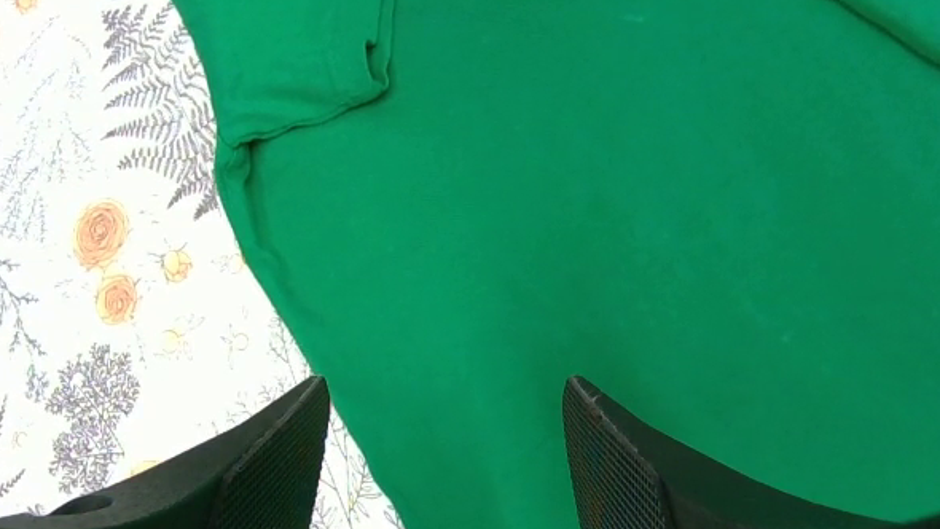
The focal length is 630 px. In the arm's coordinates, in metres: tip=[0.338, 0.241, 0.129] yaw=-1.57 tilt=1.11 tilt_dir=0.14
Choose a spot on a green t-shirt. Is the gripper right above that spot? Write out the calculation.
Green t-shirt: pixel (652, 161)
Where the gripper would land: (521, 415)
Gap right in the picture ≈ 0.057 m
Gap up in the picture ≈ 0.101 m
Picture right, in the arm's axes = (cos(yaw), sin(yaw)) = (cos(-1.57), sin(-1.57)) = (0.001, -1.000)
Picture up, in the arm's axes = (-sin(yaw), cos(yaw)) = (1.000, 0.001)
Move = gap right · picture right + gap up · picture up = 0.057 · (0.001, -1.000) + 0.101 · (1.000, 0.001) = (0.101, -0.057) m
Goal = tip + move = (0.338, 0.241) + (0.101, -0.057) = (0.439, 0.184) m
Length of the move = √(0.101² + (-0.057)²) = 0.116 m
Lined up (within 0.02 m)? 0.116 ≥ 0.02, so no
